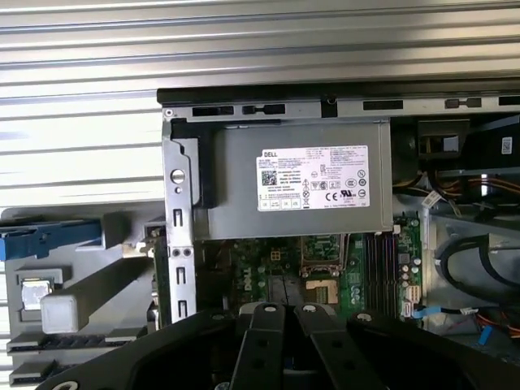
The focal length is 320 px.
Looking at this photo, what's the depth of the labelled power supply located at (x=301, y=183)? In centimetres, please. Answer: 22.3
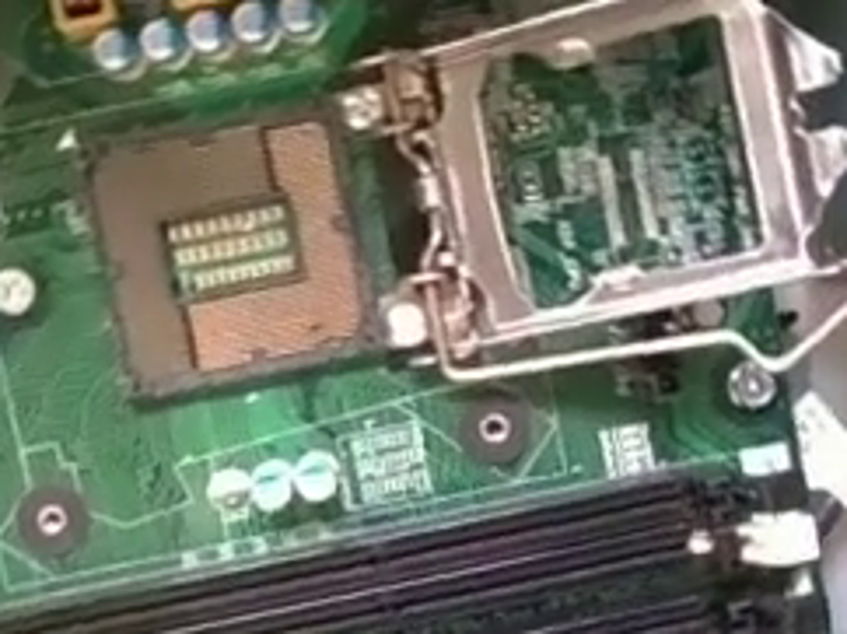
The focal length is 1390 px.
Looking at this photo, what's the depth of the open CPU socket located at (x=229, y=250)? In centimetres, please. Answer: 22.7
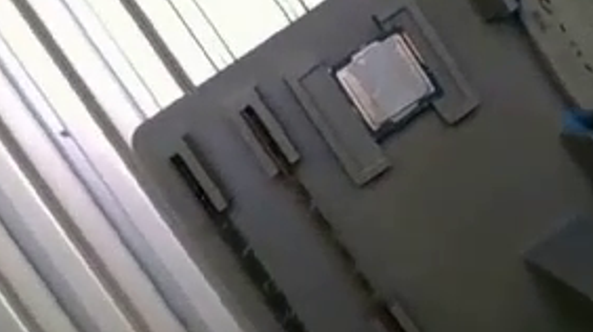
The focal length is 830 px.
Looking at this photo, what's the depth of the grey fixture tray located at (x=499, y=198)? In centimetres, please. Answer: 37.1
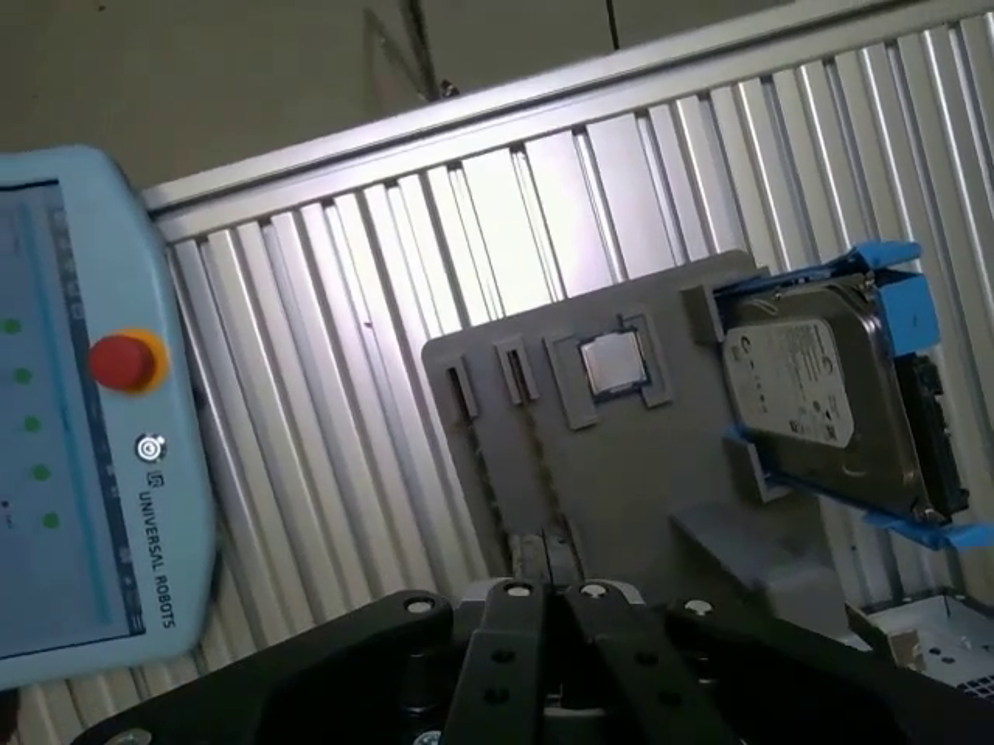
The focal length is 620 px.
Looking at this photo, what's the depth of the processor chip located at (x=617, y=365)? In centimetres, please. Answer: 35.9
